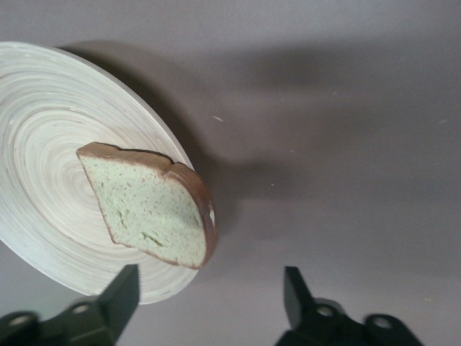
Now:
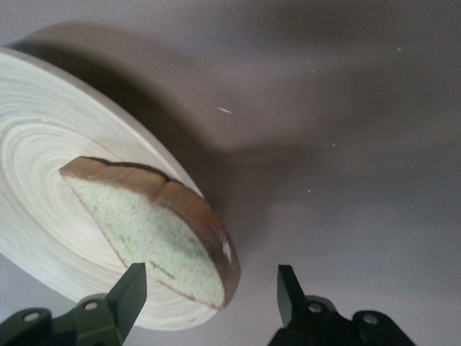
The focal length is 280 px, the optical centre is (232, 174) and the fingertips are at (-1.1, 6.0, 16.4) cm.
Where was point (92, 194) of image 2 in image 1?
[105, 171]
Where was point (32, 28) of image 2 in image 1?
[76, 39]
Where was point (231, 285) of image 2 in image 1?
[211, 245]
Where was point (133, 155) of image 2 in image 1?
[145, 143]
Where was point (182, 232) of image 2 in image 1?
[182, 198]
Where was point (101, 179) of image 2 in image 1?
[118, 158]
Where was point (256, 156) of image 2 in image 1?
[237, 156]
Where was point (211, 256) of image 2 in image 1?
[201, 218]
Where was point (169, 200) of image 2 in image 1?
[177, 173]
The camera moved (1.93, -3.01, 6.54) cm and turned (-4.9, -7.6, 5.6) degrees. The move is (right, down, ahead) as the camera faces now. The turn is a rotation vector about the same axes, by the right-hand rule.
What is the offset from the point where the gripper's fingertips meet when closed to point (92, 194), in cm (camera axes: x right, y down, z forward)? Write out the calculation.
Same point in image 1: (105, 171)
Lens distortion: small
Without the rotation = (105, 171) rotated by (4.9, 7.6, -5.6) degrees = (146, 158)
Shift in x = 146 - 92 = 54 px
Pixels from centre = 146 - 232 = -86 px
Depth = (focal length · move right - pixels from centre · move ahead) / shift = (280 · 1.93 - (-86) · 6.54) / 54 = (540.4 - (-562.44)) / 54 = 1102.84 / 54 = 20.4 cm
Right of the camera = (x - centre x) · depth / focal length = (92 - 232) · 20.4 / 280 = -10.2 cm
Down from the camera = (y - centre y) · depth / focal length = (194 - 174) · 20.4 / 280 = 1.5 cm
Offset = (right, down, depth) - fingertips = (-10.2, 1.5, 20.4) - (-1.1, 6.0, 16.4) = (-9.1, -4.5, 4.0) cm
Is that point where the fingertips would close? no
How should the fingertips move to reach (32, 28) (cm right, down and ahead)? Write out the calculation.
Same point in image 1: (76, 39)
Lens distortion: small
Without the rotation = (76, 39) rotated by (4.9, 7.6, -5.6) degrees = (103, 32)
Shift in x = 103 - 32 = 71 px
Pixels from centre = 103 - 232 = -129 px
Depth = (focal length · move right - pixels from centre · move ahead) / shift = (280 · 1.93 - (-129) · 6.54) / 71 = (540.4 - (-843.66)) / 71 = 1384.06 / 71 = 19.5 cm
Right of the camera ≈ -14.2 cm
Down from the camera ≈ -10.3 cm
Offset = (right, down, depth) - fingertips = (-14.2, -10.3, 19.5) - (-1.1, 6.0, 16.4) = (-13.1, -16.3, 3.1) cm
Is that point where the fingertips would close? no
